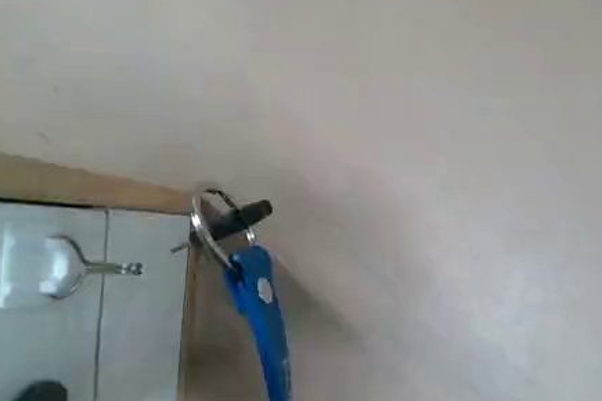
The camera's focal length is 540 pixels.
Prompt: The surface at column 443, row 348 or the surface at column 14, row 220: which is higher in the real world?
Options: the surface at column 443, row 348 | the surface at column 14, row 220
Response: the surface at column 14, row 220

